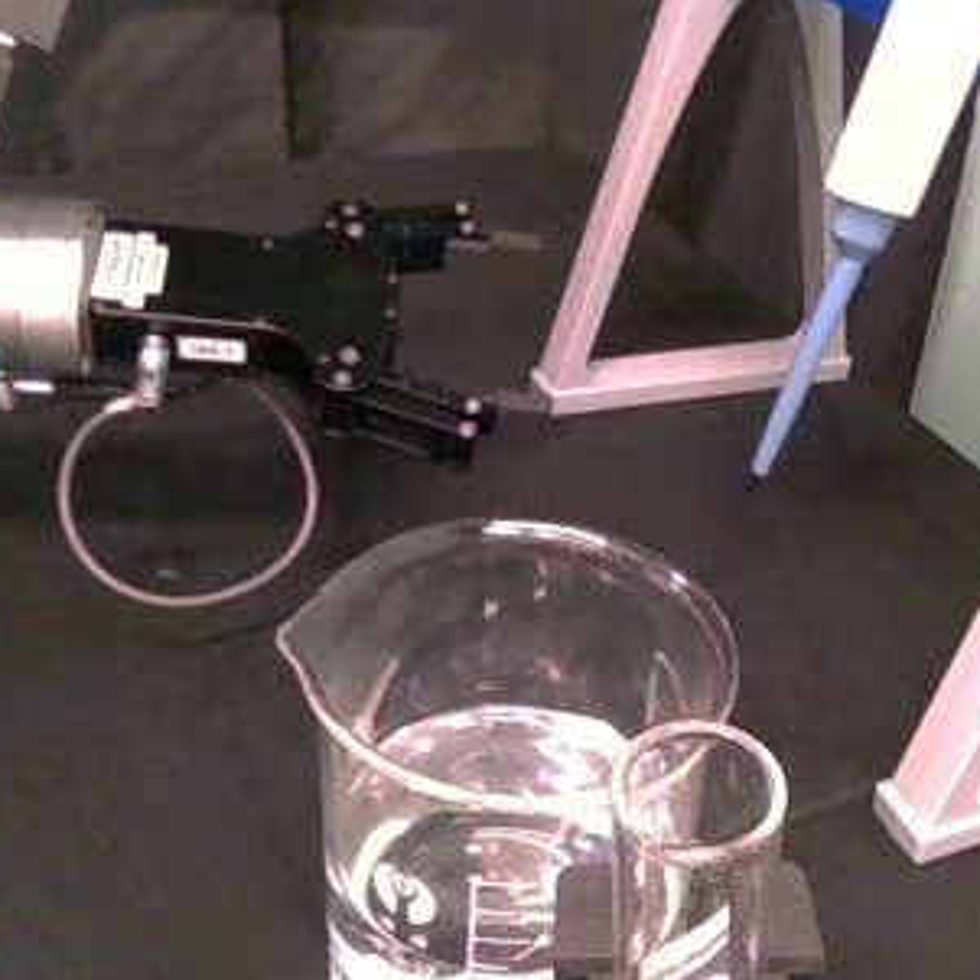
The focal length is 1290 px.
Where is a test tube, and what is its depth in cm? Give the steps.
Pixel: (698, 792)
Edge pixels: (616, 944), (763, 944)
Span in the image = 763 - 616 = 147 px
Real span: about 1.6 cm
Depth = focal length * real span / span in the image = 1290 * 1.6 / 147 = 14.0 cm
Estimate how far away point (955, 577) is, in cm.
51.6
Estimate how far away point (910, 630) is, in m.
0.489
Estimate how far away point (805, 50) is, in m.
0.543
